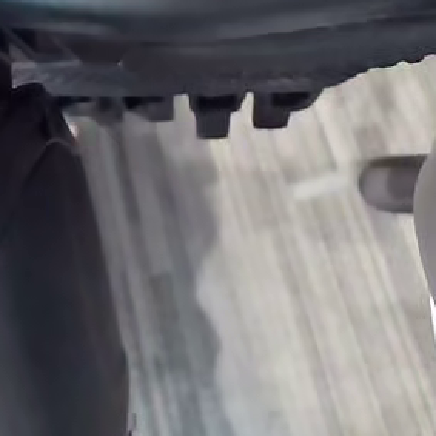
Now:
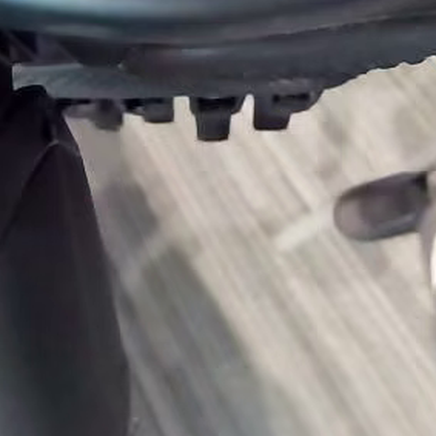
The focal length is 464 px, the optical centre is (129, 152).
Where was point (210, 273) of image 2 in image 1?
[220, 206]
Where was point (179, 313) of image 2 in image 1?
[180, 237]
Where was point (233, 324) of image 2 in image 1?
[230, 258]
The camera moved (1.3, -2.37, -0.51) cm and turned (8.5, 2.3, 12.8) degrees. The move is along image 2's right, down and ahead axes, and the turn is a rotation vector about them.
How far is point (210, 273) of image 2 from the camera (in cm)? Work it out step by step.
Match in image 1: (220, 206)
Lens distortion: small
With the camera's turn undone = (220, 206) rotated by (-8.5, -2.3, -12.8) degrees = (221, 256)
Shift in y = 256 − 273 = -17 px
Pixels from centre = 256 − 152 = 104 px
Depth = (focal length × move down − pixels from centre × move ahead) / shift = (464 × (-2.37) − 104 × (-0.51)) / (-17) = (-1099.68 − (-53.04)) / (-17) = -1046.64 / (-17) = 61.6 cm
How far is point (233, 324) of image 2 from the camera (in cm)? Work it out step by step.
Match in image 1: (230, 258)
Lens distortion: small
With the camera's turn undone = (230, 258) rotated by (-8.5, -2.3, -12.8) degrees = (244, 307)
Shift in y = 307 − 324 = -17 px
Pixels from centre = 307 − 152 = 155 px
Depth = (focal length × move down − pixels from centre × move ahead) / shift = (464 × (-2.37) − 155 × (-0.51)) / (-17) = (-1099.68 − (-79.05)) / (-17) = -1020.63 / (-17) = 60.0 cm
